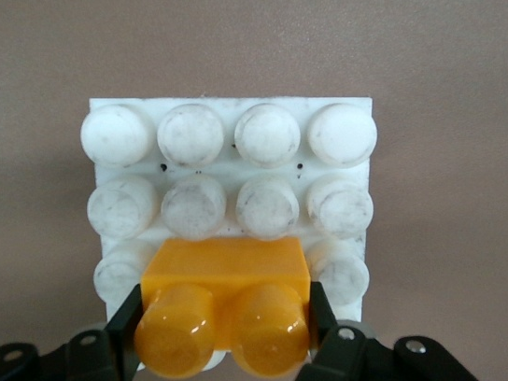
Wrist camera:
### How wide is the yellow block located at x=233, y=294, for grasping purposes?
Around 58 millimetres.

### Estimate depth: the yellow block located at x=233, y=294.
Around 132 millimetres.

